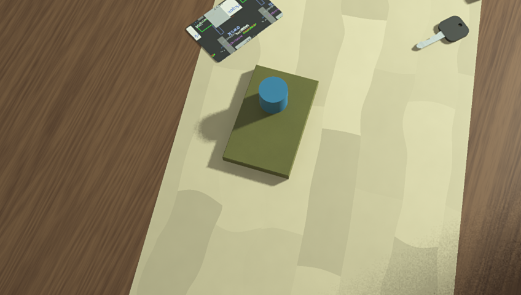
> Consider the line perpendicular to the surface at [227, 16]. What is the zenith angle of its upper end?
0 deg
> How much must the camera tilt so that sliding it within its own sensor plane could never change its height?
22 deg
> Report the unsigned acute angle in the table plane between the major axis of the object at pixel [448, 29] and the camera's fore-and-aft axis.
67 deg
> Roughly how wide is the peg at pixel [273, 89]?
2.6 cm
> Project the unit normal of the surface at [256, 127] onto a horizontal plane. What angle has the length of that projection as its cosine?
90 deg
